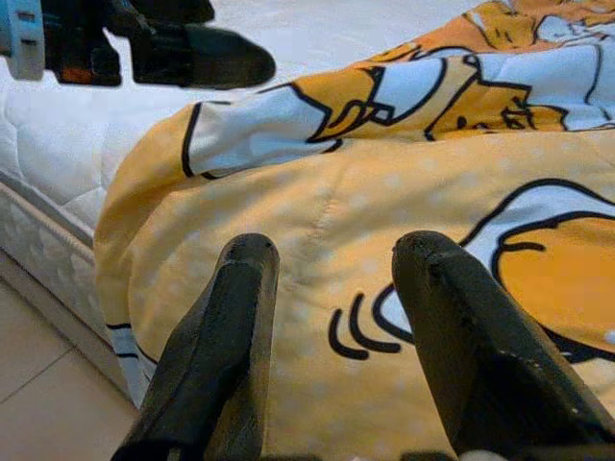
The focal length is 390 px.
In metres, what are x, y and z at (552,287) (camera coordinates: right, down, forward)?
(0.156, 0.033, 0.237)

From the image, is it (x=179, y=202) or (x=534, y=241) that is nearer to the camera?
(x=534, y=241)

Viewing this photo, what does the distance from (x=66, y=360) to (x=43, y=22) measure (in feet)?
2.927

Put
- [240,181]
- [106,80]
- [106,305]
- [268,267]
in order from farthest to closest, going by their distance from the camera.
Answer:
[106,305]
[240,181]
[106,80]
[268,267]

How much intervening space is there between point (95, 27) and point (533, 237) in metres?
0.286

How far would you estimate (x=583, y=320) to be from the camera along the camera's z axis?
0.723 ft

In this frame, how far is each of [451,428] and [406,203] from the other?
21.0 centimetres

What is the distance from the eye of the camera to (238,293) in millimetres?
72

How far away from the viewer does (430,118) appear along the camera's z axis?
1.172ft

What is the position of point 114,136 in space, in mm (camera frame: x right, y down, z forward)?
(-194, -101, 404)

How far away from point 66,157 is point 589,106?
21.81 inches

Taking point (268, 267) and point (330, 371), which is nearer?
point (268, 267)

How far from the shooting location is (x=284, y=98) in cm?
30.7

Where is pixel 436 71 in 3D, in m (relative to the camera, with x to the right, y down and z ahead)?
(0.123, -0.147, 0.346)

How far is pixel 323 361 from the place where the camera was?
0.242 meters

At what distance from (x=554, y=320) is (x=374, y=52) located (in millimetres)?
467

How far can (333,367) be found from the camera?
23.9 cm

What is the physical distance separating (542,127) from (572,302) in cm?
22.9

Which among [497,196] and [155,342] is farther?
[155,342]

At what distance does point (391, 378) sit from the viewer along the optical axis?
223mm

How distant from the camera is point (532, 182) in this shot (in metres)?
0.279

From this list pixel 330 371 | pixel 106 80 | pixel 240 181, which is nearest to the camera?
pixel 106 80

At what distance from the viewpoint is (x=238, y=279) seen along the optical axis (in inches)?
2.97
